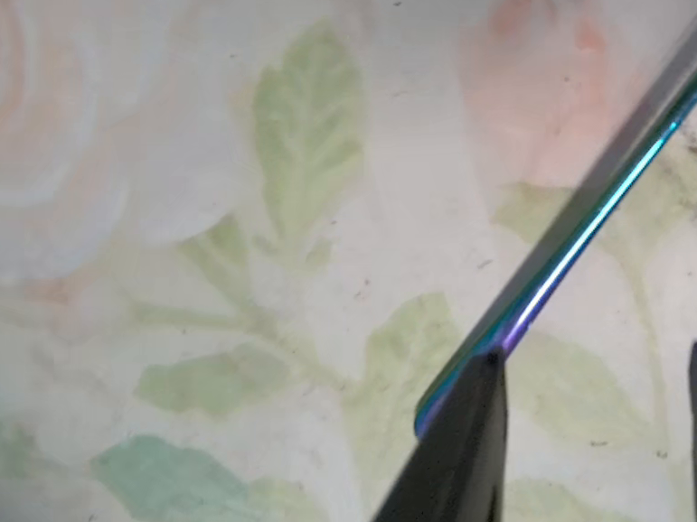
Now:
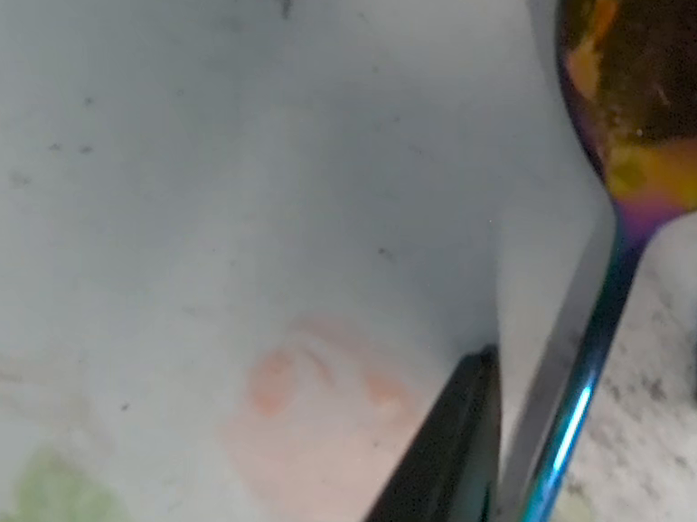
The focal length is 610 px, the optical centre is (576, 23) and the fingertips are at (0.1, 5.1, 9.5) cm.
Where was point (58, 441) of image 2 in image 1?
[336, 18]
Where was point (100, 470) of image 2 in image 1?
[357, 49]
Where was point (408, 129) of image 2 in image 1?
out of view
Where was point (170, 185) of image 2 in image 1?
out of view
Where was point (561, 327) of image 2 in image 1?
out of view
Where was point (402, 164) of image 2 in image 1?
out of view
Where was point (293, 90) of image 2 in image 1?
out of view
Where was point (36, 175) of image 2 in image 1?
out of view
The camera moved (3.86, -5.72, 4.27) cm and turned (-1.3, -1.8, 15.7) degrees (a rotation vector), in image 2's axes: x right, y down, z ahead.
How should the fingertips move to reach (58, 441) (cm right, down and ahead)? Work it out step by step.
In image 1: (336, 18)
Lens distortion: small
With the camera's turn undone = (336, 18) rotated by (1.3, 1.8, -15.7) degrees = (363, 66)
Parallax in y = 66 − 441 = -375 px
Pixels from centre = 66 − 23 = 43 px
Depth = (focal length × move down − pixels from centre × move ahead) / parallax = (610 × (-5.72) − 43 × 4.27) / (-375) = (-3489.2 − 183.61) / (-375) = -3672.81 / (-375) = 9.8 cm
Right of the camera ≈ -8.4 cm
Down from the camera ≈ 6.3 cm
Offset = (right, down, depth) − fingertips = (-8.4, 6.3, 9.8) − (0.1, 5.1, 9.5) = (-8.5, 1.2, 0.3) cm
Would the fingertips close on that exact spot? no
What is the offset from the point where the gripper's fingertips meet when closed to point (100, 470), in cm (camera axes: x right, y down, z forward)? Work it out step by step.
In image 1: (357, 49)
Lens distortion: small
With the camera's turn undone = (357, 49) rotated by (1.3, 1.8, -15.7) degrees = (392, 90)
Parallax in y = 90 − 470 = -380 px
Pixels from centre = 90 − 23 = 67 px
Depth = (focal length × move down − pixels from centre × move ahead) / parallax = (610 × (-5.72) − 67 × 4.27) / (-380) = (-3489.2 − 286.09) / (-380) = -3775.29 / (-380) = 9.9 cm
Right of the camera ≈ -7.8 cm
Down from the camera ≈ 6.8 cm
Offset = (right, down, depth) − fingertips = (-7.8, 6.8, 9.9) − (0.1, 5.1, 9.5) = (-7.9, 1.7, 0.4) cm
Would the fingertips close on that exact spot? no
